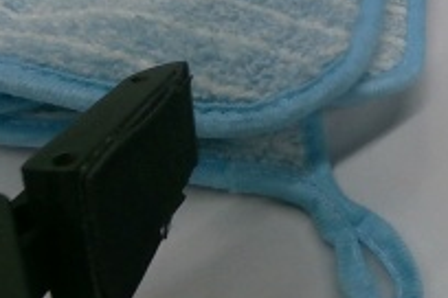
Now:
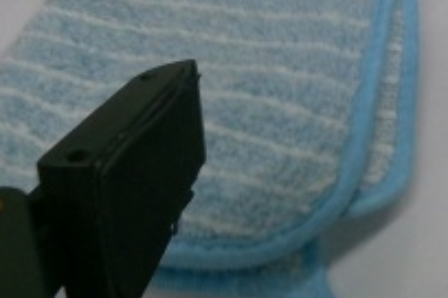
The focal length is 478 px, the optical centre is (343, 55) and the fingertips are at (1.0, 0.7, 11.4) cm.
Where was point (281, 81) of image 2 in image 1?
out of view
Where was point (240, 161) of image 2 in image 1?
[241, 25]
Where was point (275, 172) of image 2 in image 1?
[281, 37]
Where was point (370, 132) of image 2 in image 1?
[380, 21]
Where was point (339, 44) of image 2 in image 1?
out of view
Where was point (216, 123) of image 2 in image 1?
out of view
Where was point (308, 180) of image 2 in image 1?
[317, 48]
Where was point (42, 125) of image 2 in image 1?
[16, 0]
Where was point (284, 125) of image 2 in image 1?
out of view
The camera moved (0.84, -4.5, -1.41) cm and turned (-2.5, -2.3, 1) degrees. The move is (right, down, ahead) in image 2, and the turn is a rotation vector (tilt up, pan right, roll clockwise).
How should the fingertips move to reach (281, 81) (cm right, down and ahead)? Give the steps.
In image 1: out of view, so can't triangulate
Depth by eye ≈ 16.4 cm
Right of the camera = (x − centre x) × depth / focal length = (281 − 343) × 16.4 / 478 = -2.1 cm
Down from the camera = (y − centre y) × depth / focal length = (81 − 55) × 16.4 / 478 = 0.9 cm
From the fingertips = (right, down, depth) − fingertips = (-2.1, 0.9, 16.4) − (1.0, 0.7, 11.4) = (-3.1, 0.2, 5.0) cm
Would the fingertips close on that exact spot? no
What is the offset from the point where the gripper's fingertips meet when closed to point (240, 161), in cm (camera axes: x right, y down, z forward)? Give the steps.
In image 1: (241, 25)
Lens distortion: small
With the camera's turn undone = (241, 25) rotated by (2.5, 2.3, -1) degrees = (260, 6)
Parallax in y = 6 − 161 = -155 px
Pixels from centre = 6 − 55 = -49 px
Depth = (focal length × move down − pixels from centre × move ahead) / parallax = (478 × (-4.5) − (-49) × (-1.41)) / (-155) = (-2151 − 69.09) / (-155) = -2220.09 / (-155) = 14.3 cm
Right of the camera = (x − centre x) × depth / focal length = (240 − 343) × 14.3 / 478 = -3.1 cm
Down from the camera = (y − centre y) × depth / focal length = (161 − 55) × 14.3 / 478 = 3.2 cm
From the fingertips = (right, down, depth) − fingertips = (-3.1, 3.2, 14.3) − (1.0, 0.7, 11.4) = (-4.1, 2.5, 2.9) cm
Would the fingertips close on that exact spot? no
